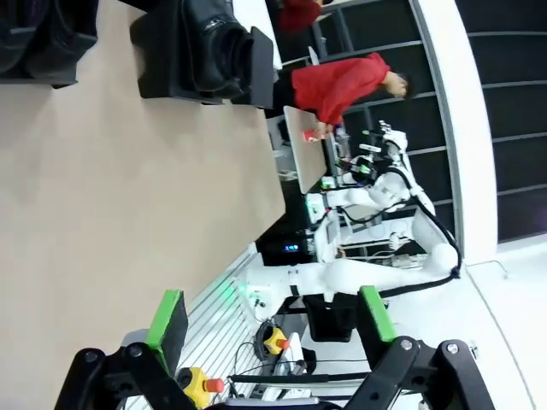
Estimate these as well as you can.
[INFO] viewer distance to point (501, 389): 71 in
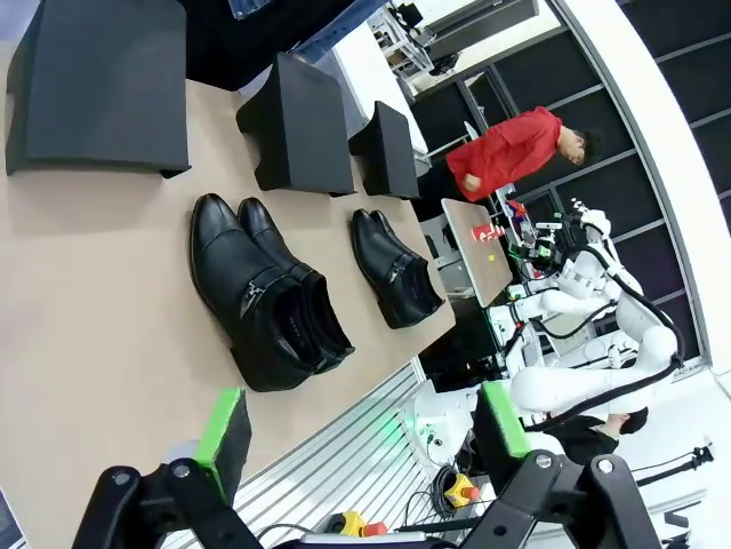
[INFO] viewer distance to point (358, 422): 36 in
